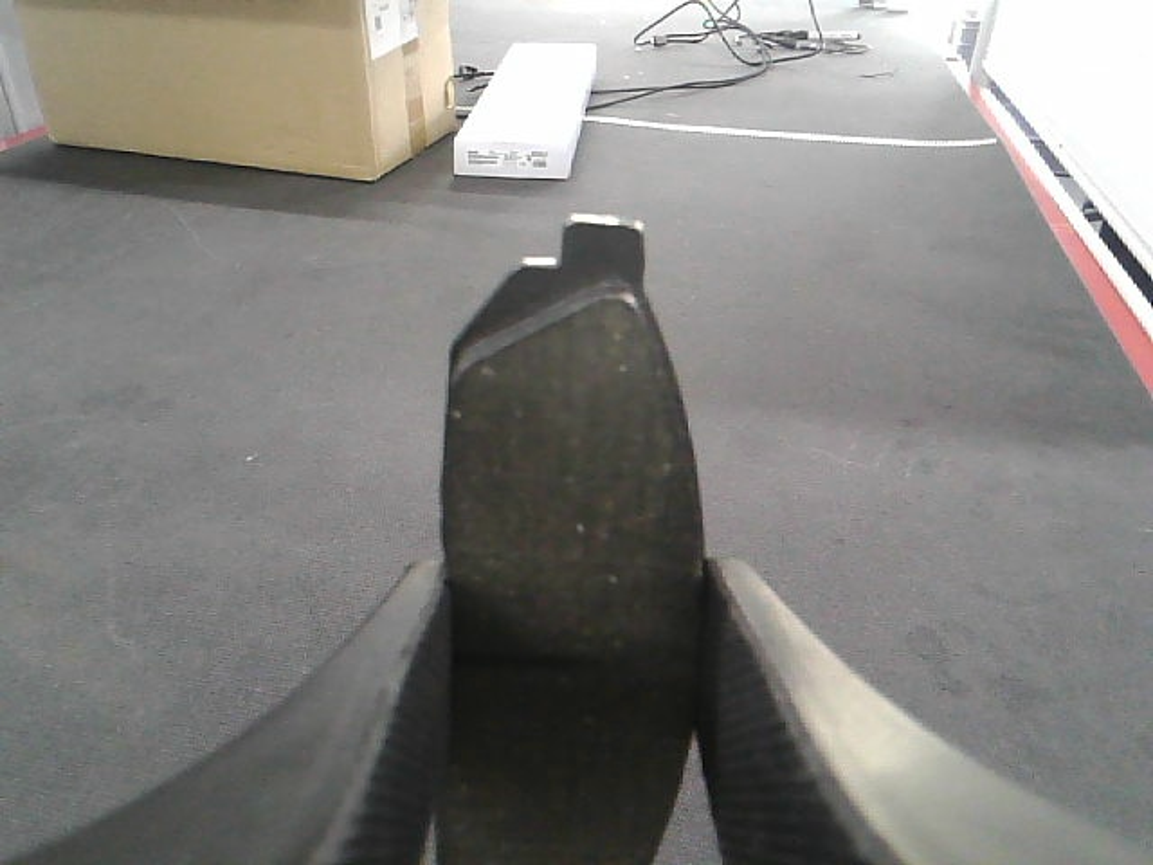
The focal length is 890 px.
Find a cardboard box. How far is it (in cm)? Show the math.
Pixel: (334, 89)
Endpoints: (38, 90), (449, 90)
Apparent size = 449 - 38 = 411 px
Real size ≈ 50.2 cm
Depth = focal length × real size / apparent size = 890 × 50.2 / 411 = 108.7 cm
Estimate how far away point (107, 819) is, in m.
0.063
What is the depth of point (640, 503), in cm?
11.4
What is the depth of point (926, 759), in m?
0.074
